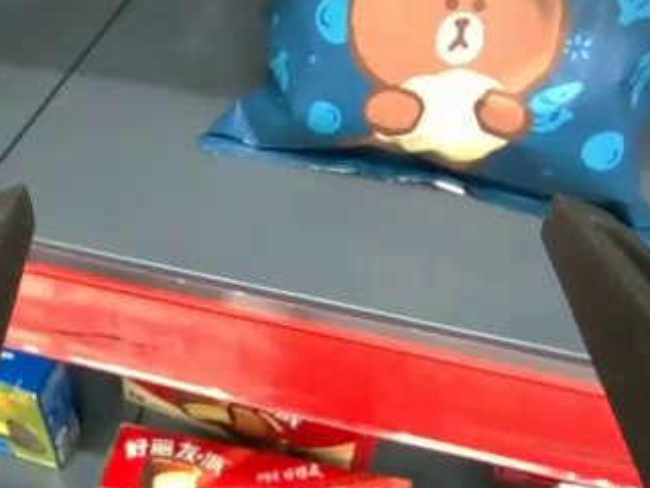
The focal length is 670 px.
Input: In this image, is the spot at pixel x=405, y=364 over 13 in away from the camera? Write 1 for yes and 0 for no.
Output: 0
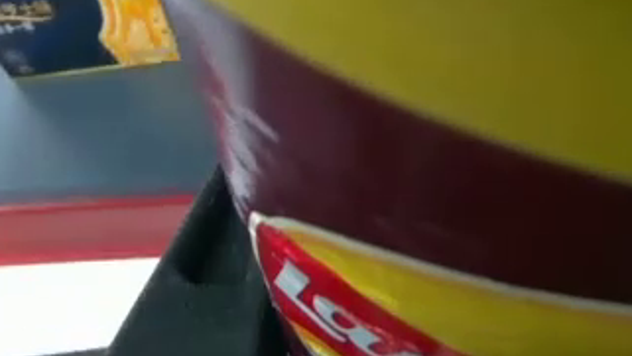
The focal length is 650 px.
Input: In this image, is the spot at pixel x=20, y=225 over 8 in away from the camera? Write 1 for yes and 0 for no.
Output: 1
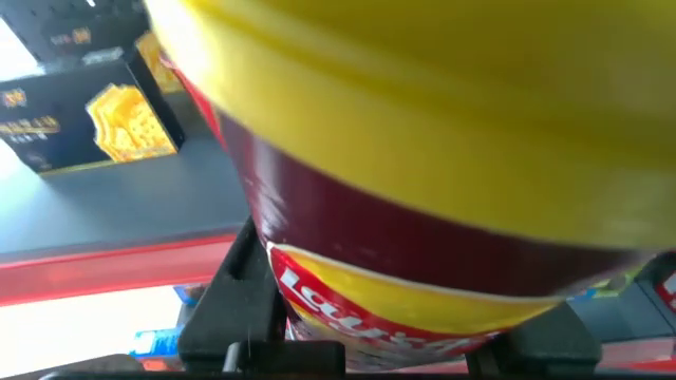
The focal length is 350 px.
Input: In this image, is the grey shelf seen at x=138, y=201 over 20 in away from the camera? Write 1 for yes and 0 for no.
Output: 0
